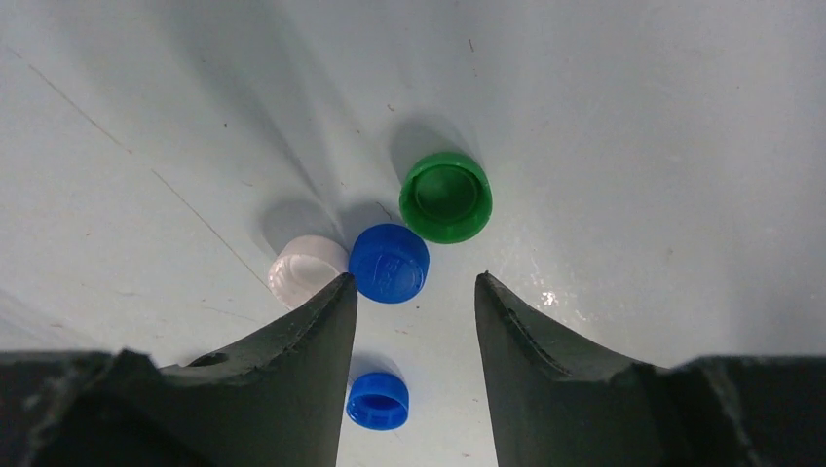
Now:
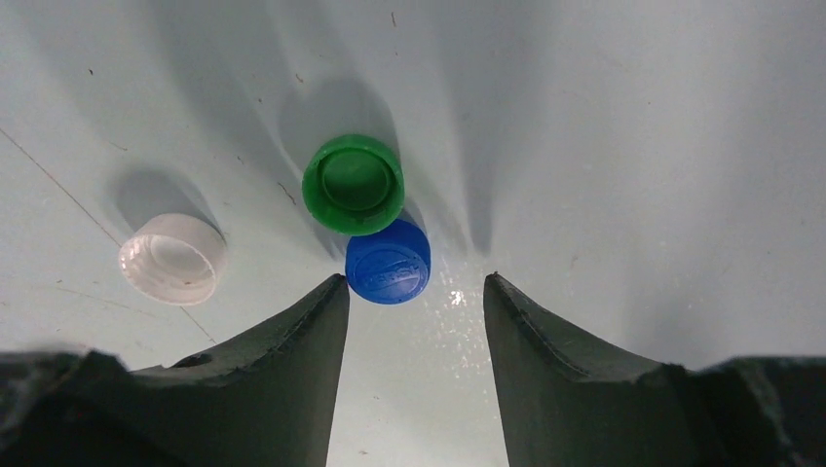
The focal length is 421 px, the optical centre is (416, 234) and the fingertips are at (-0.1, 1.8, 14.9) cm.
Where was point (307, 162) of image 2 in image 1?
[403, 180]
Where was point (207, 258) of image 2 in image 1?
[338, 271]
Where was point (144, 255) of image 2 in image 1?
[285, 272]
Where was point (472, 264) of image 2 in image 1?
[562, 264]
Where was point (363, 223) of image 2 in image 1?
[455, 232]
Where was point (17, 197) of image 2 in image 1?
[173, 232]
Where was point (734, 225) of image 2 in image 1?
out of view
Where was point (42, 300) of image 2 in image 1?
[190, 316]
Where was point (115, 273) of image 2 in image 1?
[246, 291]
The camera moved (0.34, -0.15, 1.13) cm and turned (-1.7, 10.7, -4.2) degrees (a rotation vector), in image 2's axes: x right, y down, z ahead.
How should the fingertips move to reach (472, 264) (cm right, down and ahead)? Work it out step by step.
In image 1: (562, 264)
Lens distortion: small
Without the rotation = (562, 264) rotated by (1.7, -10.7, 4.2) degrees = (476, 258)
Shift in y = 258 - 264 = -6 px, too small to triangulate
Depth ≈ 15.7 cm
Right of the camera = (x - centre x) · depth / focal length = (472 - 416) · 15.7 / 421 = 2.1 cm
Down from the camera = (y - centre y) · depth / focal length = (264 - 234) · 15.7 / 421 = 1.1 cm
From the fingertips = (right, down, depth) - fingertips = (2.1, 1.1, 15.7) - (-0.1, 1.8, 14.9) = (2.2, -0.7, 0.8) cm
If I closed now, would that point be between the fingertips? maybe
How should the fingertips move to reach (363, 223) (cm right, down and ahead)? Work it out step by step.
In image 1: (455, 232)
Lens distortion: small
Without the rotation = (455, 232) rotated by (1.7, -10.7, 4.2) degrees = (377, 219)
Shift in x = 377 - 363 = 14 px
Pixels from centre = 377 - 416 = -39 px
Depth = (focal length · move right - pixels from centre · move ahead) / shift = (421 · 0.34 - (-39) · 1.13) / 14 = (143.14 - (-44.07)) / 14 = 187.21 / 14 = 13.4 cm
Right of the camera = (x - centre x) · depth / focal length = (363 - 416) · 13.4 / 421 = -1.7 cm
Down from the camera = (y - centre y) · depth / focal length = (223 - 234) · 13.4 / 421 = -0.4 cm
From the fingertips = (right, down, depth) - fingertips = (-1.7, -0.4, 13.4) - (-0.1, 1.8, 14.9) = (-1.6, -2.2, -1.5) cm
If I closed now, would that point be between the fingertips? no
